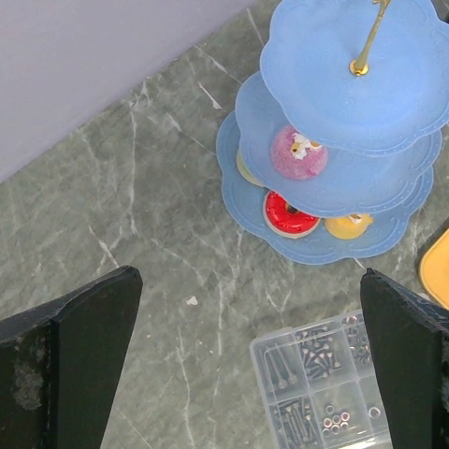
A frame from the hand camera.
### Which way, right or left, should the pink cake be shifted to be centred horizontally in the image?
Left

### moving the red doughnut right: does that increase its distance from the gripper? True or false?
True

### Is the gripper's fingertip position past the pink cake after moving 90 mm forward? True or false?
False

### Would the gripper fingertips undershoot the red doughnut given a forward move of 90 mm? True or false?
True

